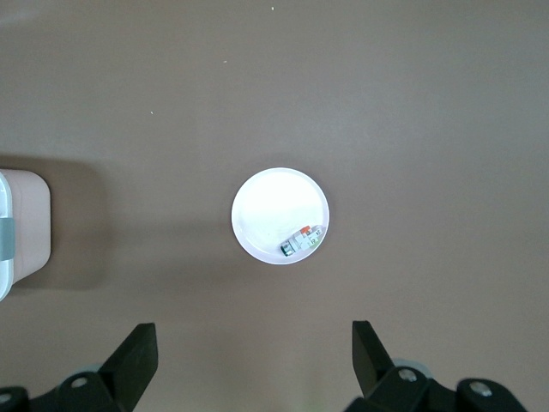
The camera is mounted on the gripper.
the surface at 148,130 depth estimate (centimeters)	62.8
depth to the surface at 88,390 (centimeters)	9.9
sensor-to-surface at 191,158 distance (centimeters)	63.3
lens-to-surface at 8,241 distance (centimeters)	50.4
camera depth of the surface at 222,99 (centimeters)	62.0
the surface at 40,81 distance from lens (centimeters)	61.9
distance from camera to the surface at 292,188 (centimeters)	63.2
